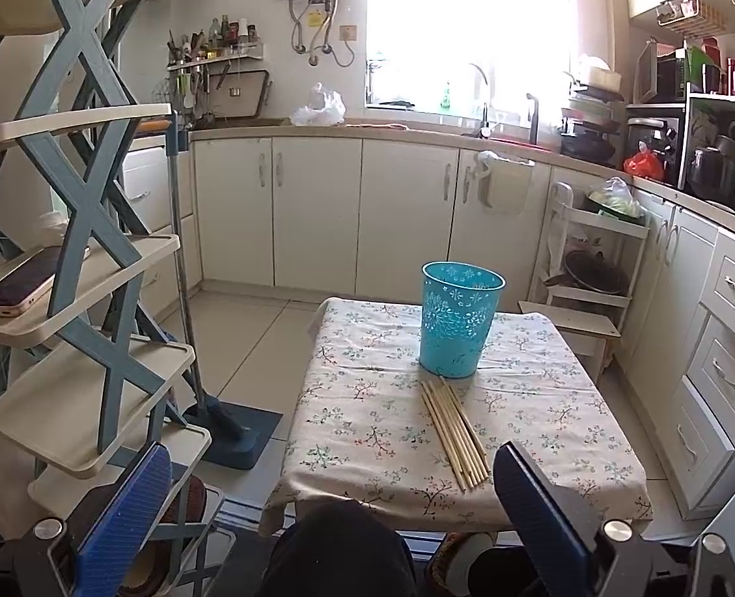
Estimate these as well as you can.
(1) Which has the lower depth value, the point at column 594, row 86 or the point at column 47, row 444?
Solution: the point at column 47, row 444
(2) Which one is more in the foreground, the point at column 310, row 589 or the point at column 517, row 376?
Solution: the point at column 310, row 589
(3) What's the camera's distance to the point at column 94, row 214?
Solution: 296 mm
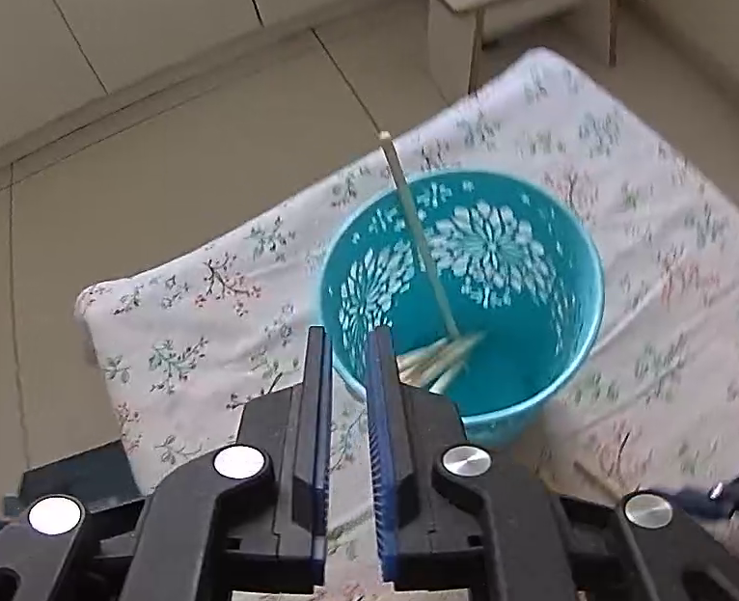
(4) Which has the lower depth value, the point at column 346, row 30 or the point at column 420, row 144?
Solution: the point at column 420, row 144
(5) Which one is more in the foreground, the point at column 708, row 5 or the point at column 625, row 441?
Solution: the point at column 625, row 441
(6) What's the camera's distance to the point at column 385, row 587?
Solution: 351 mm
